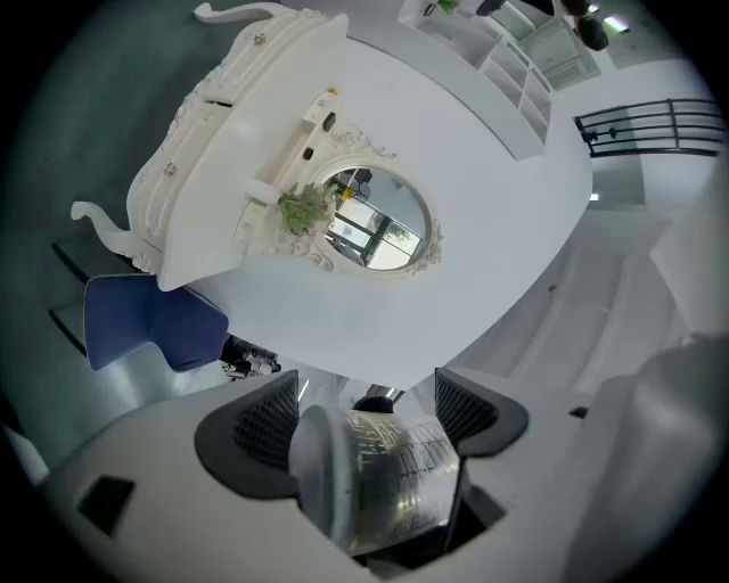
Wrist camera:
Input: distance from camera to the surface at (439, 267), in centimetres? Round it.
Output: 85
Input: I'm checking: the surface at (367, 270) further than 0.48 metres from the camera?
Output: yes
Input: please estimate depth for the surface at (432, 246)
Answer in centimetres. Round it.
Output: 78
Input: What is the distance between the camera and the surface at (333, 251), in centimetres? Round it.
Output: 72
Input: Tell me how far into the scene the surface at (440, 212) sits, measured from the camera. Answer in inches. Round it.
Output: 30
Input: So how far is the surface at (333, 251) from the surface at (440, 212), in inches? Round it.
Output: 22
